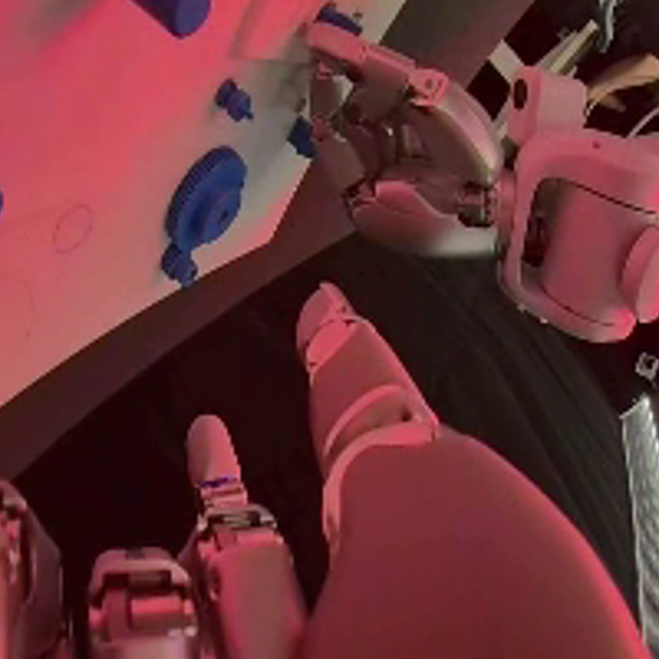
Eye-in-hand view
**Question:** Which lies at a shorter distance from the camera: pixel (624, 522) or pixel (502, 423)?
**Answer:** pixel (502, 423)

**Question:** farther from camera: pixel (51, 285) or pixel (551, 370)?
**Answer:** pixel (551, 370)

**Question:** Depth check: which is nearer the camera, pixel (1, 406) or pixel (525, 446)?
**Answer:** pixel (1, 406)

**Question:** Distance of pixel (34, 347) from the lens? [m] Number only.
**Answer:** 0.22

